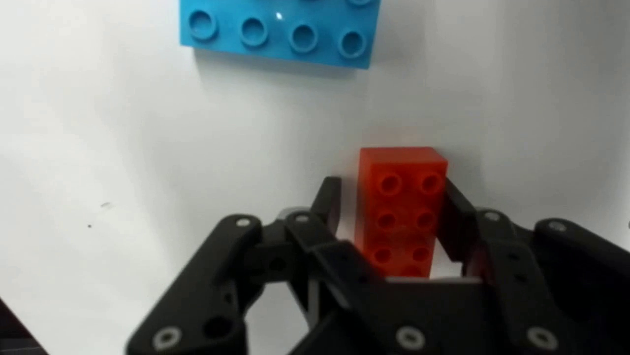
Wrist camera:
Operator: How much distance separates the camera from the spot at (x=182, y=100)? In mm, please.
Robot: 153
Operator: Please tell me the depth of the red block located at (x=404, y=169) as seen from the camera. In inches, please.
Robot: 5.8
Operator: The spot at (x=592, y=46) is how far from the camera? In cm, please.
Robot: 15.5
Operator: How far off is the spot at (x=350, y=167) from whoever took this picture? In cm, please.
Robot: 16.7
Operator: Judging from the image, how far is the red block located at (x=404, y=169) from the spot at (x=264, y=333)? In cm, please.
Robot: 12.0
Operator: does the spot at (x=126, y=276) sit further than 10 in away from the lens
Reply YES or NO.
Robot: NO
